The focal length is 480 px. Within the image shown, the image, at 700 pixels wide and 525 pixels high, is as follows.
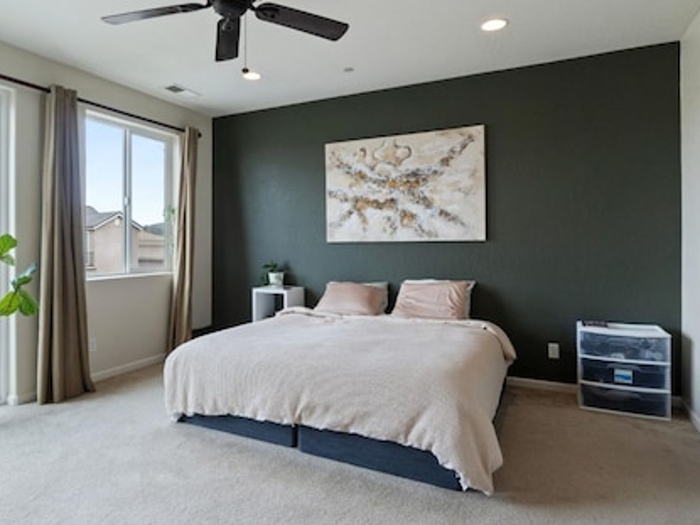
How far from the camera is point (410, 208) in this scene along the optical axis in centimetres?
460

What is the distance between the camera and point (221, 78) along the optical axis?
4128 mm

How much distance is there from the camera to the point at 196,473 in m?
2.49

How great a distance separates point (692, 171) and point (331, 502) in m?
3.29

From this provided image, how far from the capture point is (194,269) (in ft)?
17.2

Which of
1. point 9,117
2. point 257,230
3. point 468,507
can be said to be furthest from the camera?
point 257,230

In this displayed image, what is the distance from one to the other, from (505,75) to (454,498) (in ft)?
11.3

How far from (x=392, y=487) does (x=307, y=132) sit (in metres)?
3.63

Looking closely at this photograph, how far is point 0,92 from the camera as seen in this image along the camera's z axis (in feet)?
10.7

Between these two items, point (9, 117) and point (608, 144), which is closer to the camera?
point (9, 117)

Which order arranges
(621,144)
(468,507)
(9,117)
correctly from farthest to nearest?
1. (621,144)
2. (9,117)
3. (468,507)

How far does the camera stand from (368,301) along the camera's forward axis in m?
4.40

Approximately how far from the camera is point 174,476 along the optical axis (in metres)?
2.44

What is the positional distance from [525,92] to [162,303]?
3.96 meters

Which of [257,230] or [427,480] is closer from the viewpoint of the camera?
[427,480]

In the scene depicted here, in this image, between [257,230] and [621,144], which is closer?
[621,144]

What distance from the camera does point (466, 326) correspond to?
382cm

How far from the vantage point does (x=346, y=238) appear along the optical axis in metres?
4.87

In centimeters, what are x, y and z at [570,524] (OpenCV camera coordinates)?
(92, 111, 225)

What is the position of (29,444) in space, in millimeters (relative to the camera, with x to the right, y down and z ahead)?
(-1944, 1104, 2709)

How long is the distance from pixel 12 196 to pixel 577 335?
441 cm

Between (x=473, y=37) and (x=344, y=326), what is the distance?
2.35 m

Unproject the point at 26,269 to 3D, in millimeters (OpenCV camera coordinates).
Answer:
(-2501, 55, 3382)
